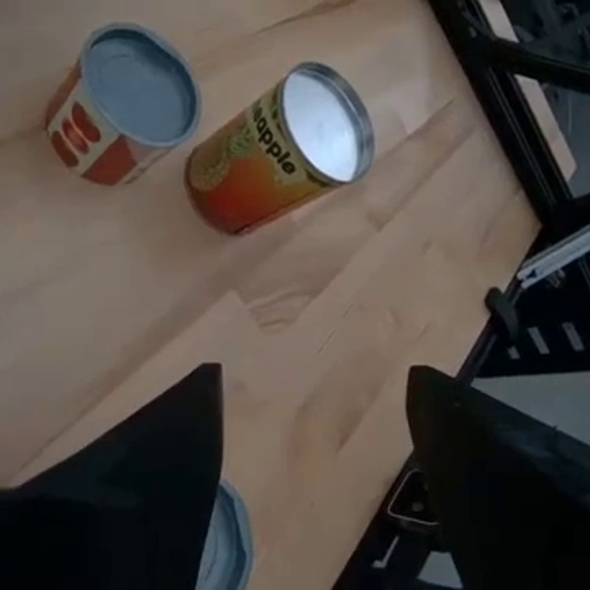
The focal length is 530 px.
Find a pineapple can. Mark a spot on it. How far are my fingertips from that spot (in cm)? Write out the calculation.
Where the fingertips would meet: pixel (323, 392), depth ≈ 11.0 cm
Pineapple can: pixel (294, 148), depth ≈ 26.5 cm
Ahead = object depth − fingertip depth = 26.5 − 11.0 = 15.5 cm
Right of the fingertips ≈ 0.0 cm
Down from the fingertips ≈ -9.5 cm
Distance = √(ahead² + right² + down²) = √(15.5² + 0.0² + (-9.5)²) = 18.2 cm
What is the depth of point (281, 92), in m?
0.267
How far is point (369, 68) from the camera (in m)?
0.489
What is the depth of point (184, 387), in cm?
9.3
